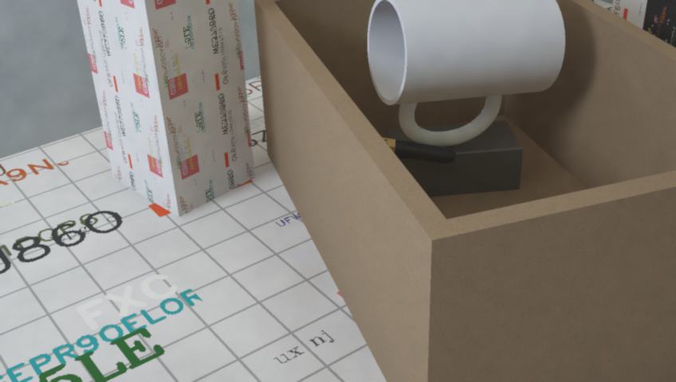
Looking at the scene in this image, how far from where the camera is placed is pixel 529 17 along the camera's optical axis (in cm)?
50.0

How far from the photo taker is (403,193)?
35.0 centimetres

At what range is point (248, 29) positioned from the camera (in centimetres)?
104.4

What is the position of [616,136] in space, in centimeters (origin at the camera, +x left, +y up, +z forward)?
(-17.2, 3.4, 52.2)

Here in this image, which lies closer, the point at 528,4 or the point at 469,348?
the point at 469,348

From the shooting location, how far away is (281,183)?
1.944 feet

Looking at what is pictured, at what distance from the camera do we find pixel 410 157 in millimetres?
540

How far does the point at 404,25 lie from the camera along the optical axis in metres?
0.477

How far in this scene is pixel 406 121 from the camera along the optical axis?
531mm

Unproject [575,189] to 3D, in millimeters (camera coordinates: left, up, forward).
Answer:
(-160, 1, 568)

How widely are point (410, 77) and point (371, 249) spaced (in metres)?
0.124

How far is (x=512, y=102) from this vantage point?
646mm

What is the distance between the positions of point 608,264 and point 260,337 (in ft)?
0.626

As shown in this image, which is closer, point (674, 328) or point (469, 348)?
point (469, 348)

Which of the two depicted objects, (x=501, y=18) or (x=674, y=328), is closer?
(x=674, y=328)

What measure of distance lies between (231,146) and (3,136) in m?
0.448

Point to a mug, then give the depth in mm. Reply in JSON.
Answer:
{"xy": [461, 56], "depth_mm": 487}

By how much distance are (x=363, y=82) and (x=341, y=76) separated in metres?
0.018
